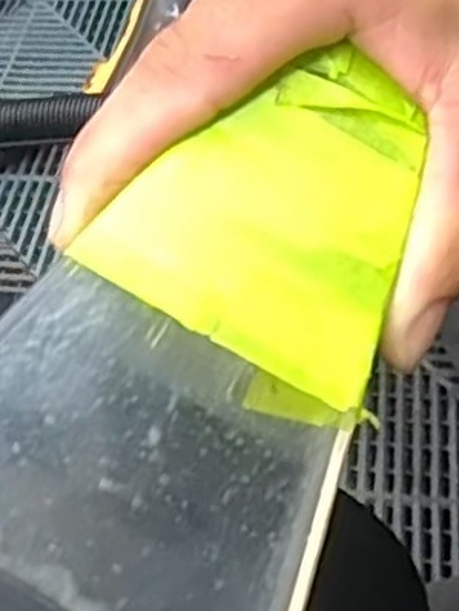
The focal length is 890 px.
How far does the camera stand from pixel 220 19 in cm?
17.5

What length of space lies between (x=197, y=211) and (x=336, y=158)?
1.34 inches

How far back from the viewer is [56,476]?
0.18 metres

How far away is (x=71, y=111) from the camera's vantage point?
788 mm

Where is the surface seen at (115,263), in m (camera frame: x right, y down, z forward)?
(-0.022, -0.009, 0.177)

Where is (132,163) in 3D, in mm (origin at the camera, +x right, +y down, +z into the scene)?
(-20, -29, 182)

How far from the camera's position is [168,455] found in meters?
0.18

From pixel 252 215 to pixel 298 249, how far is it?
0.039ft

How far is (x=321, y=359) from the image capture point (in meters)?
0.18

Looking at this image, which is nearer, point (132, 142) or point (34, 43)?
point (132, 142)

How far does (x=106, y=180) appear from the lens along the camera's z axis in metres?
0.18

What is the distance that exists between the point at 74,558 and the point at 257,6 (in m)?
0.11

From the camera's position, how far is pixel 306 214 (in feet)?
0.61

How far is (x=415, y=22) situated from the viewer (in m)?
0.18

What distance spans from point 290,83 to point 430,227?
43 mm

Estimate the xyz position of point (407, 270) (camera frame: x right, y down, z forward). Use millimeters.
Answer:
(38, -8, 189)

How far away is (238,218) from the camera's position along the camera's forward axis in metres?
0.18

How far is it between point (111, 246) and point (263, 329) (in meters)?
0.03

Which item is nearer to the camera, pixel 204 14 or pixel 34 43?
pixel 204 14

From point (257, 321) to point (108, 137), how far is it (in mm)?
48
